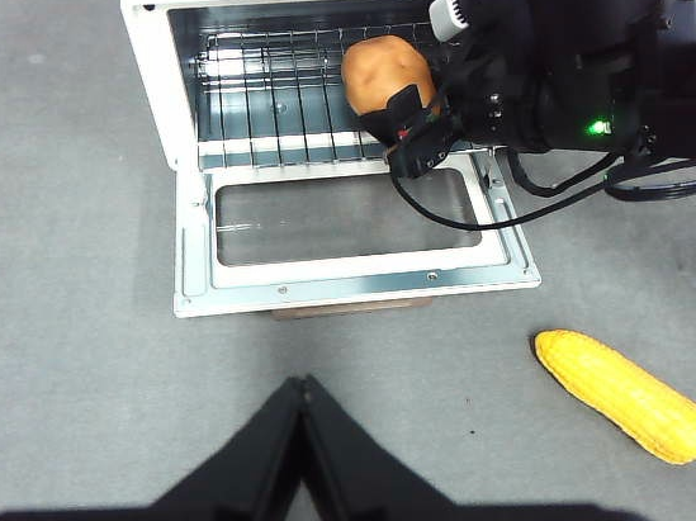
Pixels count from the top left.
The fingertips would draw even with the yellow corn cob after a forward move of 27.3 cm.
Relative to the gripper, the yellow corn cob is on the right.
